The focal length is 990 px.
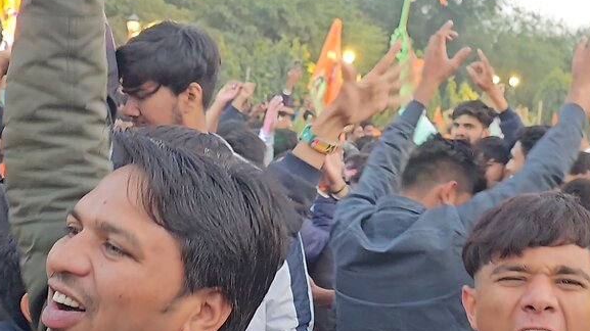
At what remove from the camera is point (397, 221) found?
130 inches

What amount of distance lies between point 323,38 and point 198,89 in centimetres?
3736

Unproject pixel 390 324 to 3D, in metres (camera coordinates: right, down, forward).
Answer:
(0.31, 0.53, 3.25)

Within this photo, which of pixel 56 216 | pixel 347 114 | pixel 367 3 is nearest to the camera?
pixel 56 216

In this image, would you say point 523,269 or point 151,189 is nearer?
point 151,189

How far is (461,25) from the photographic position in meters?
51.4

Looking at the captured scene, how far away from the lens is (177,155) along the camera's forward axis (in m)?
1.75

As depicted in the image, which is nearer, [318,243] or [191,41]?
[191,41]

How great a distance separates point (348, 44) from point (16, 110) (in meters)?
39.5

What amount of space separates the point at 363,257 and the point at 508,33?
176 feet

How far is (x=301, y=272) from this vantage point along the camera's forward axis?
3090mm

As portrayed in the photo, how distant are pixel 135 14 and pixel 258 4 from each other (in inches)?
417

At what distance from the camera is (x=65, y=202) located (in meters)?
2.03

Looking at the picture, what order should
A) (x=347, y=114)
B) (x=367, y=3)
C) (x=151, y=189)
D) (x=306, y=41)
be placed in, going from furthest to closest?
(x=367, y=3)
(x=306, y=41)
(x=347, y=114)
(x=151, y=189)

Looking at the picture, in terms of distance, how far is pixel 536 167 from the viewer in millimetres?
3403

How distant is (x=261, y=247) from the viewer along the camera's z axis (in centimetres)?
177

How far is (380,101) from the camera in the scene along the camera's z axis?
328 centimetres

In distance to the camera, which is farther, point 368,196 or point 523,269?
point 368,196

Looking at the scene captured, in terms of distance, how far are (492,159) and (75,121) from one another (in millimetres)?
4448

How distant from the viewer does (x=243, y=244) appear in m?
1.74

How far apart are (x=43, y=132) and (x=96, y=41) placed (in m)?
0.21

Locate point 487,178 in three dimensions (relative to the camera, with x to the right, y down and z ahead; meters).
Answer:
(1.16, 0.08, 5.90)

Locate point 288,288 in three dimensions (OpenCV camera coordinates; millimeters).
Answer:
(-16, 364, 2941)
